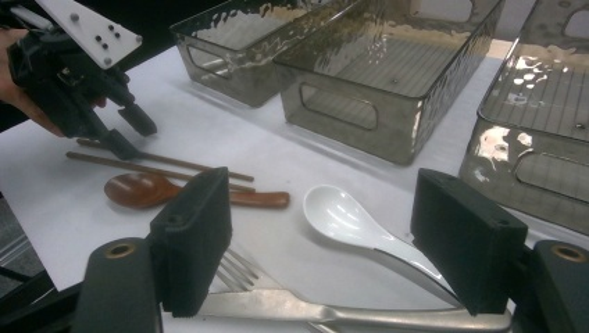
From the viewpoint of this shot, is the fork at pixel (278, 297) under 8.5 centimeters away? nope
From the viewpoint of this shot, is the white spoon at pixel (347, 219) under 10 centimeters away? nope
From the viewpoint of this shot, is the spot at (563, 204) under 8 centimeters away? nope
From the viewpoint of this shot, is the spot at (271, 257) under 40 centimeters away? yep
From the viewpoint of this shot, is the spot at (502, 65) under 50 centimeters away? yep
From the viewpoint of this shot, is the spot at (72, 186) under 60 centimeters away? yep
